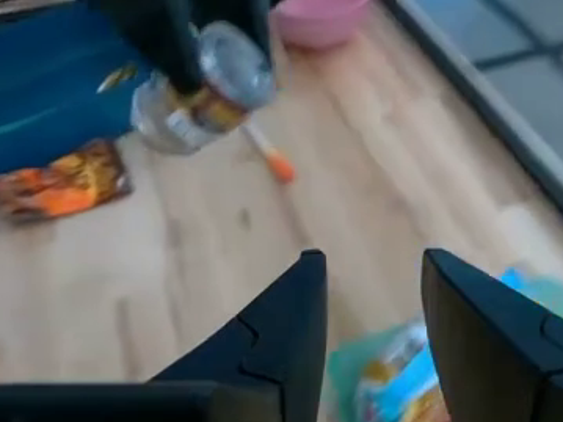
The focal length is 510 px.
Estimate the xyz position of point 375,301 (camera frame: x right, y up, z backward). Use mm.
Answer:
(80, -76, -427)

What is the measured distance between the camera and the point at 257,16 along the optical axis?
24.4cm

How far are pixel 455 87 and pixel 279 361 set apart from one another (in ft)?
1.918

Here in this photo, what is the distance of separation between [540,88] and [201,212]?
1696 millimetres

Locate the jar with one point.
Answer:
(206, 93)

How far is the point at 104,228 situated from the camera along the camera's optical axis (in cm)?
50.2

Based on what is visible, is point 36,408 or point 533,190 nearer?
point 36,408

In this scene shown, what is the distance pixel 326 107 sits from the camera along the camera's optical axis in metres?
0.581

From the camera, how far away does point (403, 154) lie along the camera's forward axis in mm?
526

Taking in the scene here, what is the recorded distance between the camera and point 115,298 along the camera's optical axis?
1.490ft

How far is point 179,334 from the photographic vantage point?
1.403 ft

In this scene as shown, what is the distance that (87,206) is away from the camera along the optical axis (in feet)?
1.694

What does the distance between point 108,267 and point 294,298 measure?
42.2 cm

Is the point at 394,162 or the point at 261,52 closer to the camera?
the point at 261,52

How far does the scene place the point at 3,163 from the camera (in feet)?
1.708

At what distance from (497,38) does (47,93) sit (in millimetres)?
1852

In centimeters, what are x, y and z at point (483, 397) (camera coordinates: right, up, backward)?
(3.3, -3.0, -8.0)

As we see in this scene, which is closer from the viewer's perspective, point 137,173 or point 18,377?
point 18,377
